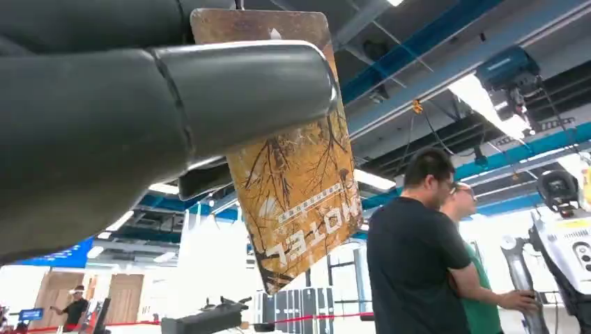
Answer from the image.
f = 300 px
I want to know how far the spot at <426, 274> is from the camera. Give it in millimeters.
Close to 1030 millimeters.
